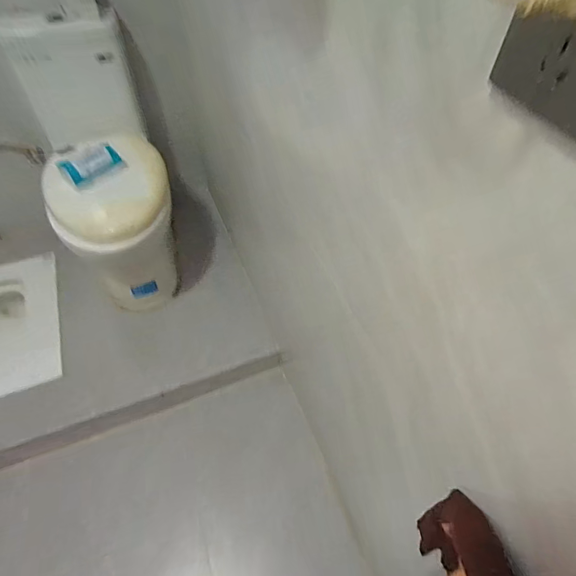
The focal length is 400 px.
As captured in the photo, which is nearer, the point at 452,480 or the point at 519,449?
the point at 519,449

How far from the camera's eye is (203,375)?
1.36 metres

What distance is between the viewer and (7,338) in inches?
53.98

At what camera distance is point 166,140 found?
169.0 cm

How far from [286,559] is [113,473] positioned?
56.3 cm

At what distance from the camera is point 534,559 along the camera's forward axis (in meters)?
0.39

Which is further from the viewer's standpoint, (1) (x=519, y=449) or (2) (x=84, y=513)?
(2) (x=84, y=513)

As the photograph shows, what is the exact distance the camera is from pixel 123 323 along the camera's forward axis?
140.2 centimetres

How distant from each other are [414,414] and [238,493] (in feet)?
2.86

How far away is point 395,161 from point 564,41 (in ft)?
0.63

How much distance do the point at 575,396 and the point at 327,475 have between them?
106.5 cm

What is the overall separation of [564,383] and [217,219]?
1679 millimetres

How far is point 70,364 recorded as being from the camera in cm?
135.7

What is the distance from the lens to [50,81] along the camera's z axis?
1222mm

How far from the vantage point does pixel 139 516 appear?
1166 mm

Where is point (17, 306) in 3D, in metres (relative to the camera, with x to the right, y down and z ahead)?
(-1.187, 0.081, 1.751)

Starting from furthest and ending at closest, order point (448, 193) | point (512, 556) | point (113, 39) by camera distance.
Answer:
point (113, 39)
point (512, 556)
point (448, 193)

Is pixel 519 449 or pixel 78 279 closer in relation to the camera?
pixel 519 449

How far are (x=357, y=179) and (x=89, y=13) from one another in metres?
1.12

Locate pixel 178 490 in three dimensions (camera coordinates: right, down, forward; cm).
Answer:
(-33.1, 61.4, 120.8)

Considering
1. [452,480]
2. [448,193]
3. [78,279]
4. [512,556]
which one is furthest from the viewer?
[78,279]

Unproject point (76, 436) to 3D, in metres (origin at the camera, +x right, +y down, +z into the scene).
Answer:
(-0.638, 0.448, 1.202)

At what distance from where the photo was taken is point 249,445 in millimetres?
1294
